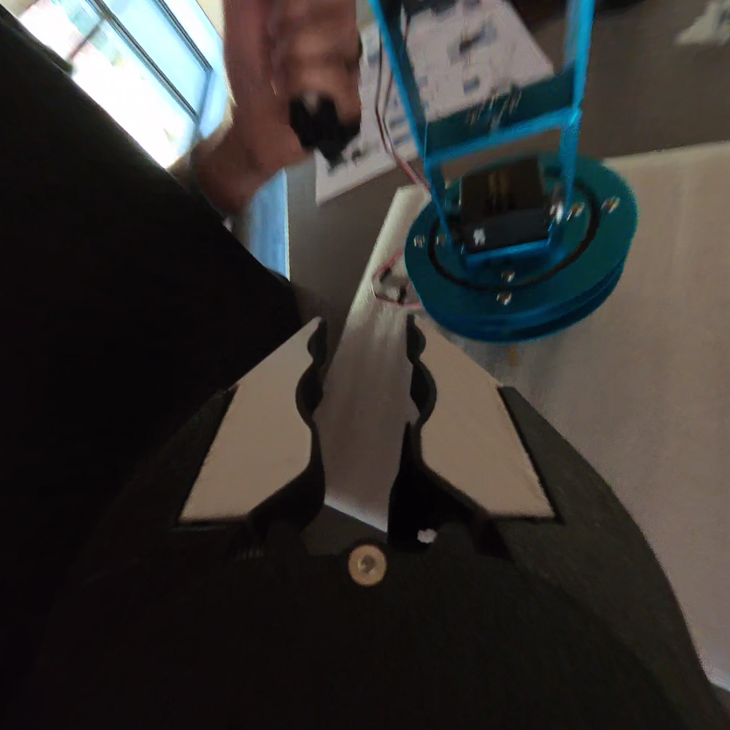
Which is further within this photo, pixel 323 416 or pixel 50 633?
pixel 323 416

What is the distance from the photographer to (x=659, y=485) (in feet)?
0.56

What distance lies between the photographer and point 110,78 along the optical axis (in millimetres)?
2395

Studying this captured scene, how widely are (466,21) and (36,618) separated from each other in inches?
27.10

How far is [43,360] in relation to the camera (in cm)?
16.0

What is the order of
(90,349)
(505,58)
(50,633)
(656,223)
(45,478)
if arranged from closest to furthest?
(50,633), (45,478), (90,349), (656,223), (505,58)

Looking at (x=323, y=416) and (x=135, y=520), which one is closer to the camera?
(x=135, y=520)

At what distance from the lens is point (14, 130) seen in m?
0.17

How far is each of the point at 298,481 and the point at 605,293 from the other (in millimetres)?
180

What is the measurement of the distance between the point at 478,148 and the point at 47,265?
0.684ft

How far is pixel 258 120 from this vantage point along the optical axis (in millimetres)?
236

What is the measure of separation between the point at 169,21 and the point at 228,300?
198.48 inches

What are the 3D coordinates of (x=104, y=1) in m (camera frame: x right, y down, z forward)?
(-2.054, -2.876, 2.560)

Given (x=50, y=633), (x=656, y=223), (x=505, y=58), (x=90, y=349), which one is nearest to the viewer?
(x=50, y=633)

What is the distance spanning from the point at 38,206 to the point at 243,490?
7.97 inches

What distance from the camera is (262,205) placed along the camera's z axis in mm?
2637

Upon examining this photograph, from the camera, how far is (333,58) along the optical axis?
0.20 meters

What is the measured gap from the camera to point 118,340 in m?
0.19

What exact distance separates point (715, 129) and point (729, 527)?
0.27 m

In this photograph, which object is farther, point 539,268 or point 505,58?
point 505,58

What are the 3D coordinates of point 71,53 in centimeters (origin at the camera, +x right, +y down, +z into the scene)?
(-189.9, -201.5, 211.1)

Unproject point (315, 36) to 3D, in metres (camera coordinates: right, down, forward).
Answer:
(-0.029, -0.192, 0.188)

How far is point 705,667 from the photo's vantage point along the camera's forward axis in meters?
0.14
